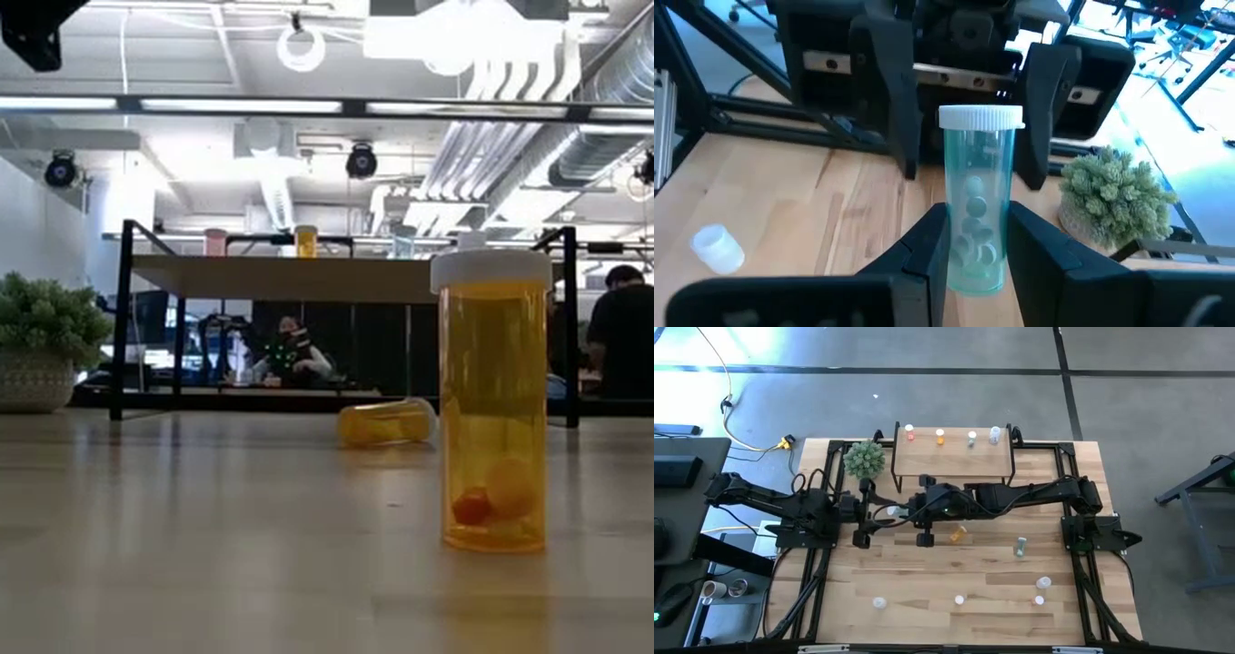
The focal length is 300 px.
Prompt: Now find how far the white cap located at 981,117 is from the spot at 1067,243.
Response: around 1.7 inches

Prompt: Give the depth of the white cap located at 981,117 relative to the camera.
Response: around 3.5 inches

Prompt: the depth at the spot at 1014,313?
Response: around 14.6 inches

